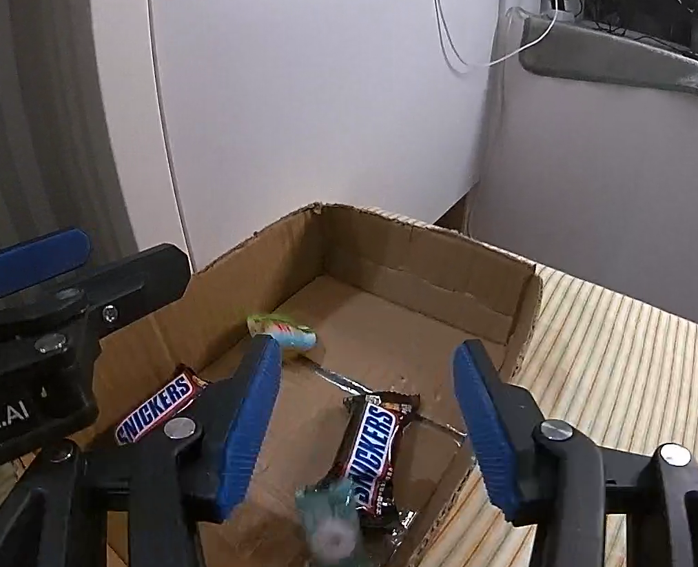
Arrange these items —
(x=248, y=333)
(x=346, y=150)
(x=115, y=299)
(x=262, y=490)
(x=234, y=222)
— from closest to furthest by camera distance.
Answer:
1. (x=115, y=299)
2. (x=262, y=490)
3. (x=248, y=333)
4. (x=234, y=222)
5. (x=346, y=150)

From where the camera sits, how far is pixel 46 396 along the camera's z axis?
6.7cm

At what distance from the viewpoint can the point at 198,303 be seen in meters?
0.23

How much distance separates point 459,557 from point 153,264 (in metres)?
0.17

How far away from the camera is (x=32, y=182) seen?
26.1cm

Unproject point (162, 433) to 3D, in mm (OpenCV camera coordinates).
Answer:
(-38, 32, 78)

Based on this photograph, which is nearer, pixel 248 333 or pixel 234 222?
pixel 248 333

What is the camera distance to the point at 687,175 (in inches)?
19.72

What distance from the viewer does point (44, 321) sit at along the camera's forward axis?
0.08m

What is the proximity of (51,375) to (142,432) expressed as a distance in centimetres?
13.1

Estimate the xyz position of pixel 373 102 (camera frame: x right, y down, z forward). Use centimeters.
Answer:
(2.3, -17.8, 39.1)

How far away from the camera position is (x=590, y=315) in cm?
27.3

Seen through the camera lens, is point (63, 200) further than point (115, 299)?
Yes

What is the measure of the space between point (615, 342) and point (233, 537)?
261 millimetres

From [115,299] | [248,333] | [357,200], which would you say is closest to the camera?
[115,299]

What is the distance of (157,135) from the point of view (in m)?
0.22

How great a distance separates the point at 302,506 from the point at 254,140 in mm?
238

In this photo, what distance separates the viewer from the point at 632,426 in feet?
0.65

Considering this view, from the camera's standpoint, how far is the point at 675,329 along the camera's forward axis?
0.829 ft

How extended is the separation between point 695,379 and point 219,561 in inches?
11.93

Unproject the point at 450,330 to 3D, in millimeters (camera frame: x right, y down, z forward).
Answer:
(65, 31, 267)

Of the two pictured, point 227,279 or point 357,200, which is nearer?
point 227,279

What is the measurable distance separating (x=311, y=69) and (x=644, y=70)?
1.724 feet
